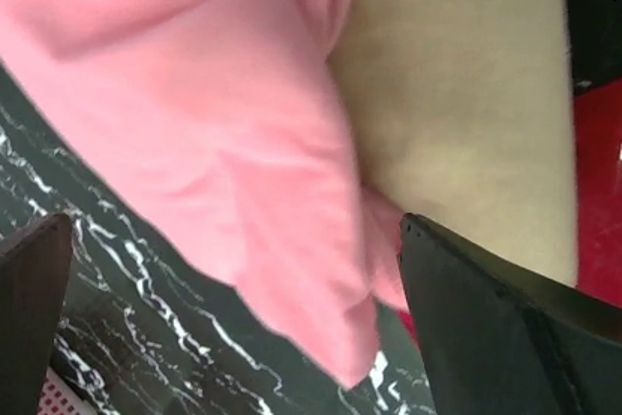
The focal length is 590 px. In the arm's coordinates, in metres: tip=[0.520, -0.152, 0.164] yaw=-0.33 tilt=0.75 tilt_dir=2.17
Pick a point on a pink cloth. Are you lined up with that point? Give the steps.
Pink cloth: pixel (167, 30)
Spot straight below the gripper: (327, 158)
Offset right in the image ≈ -0.047 m
Offset up in the image ≈ 0.038 m
Image right, in the arm's axes = (cos(yaw), sin(yaw)) = (cos(-0.33), sin(-0.33)) = (0.946, -0.324)
Image up, in the arm's axes = (-sin(yaw), cos(yaw)) = (0.324, 0.946)
Move = offset right · image right + offset up · image up = -0.047 · (0.946, -0.324) + 0.038 · (0.324, 0.946) = (-0.032, 0.051) m
Goal = tip + move = (0.520, -0.152) + (-0.032, 0.051) = (0.488, -0.101) m
Distance to move = √((-0.032)² + 0.051²) = 0.060 m
Lined up (within 0.02 m)? 0.060 ≥ 0.02, so no
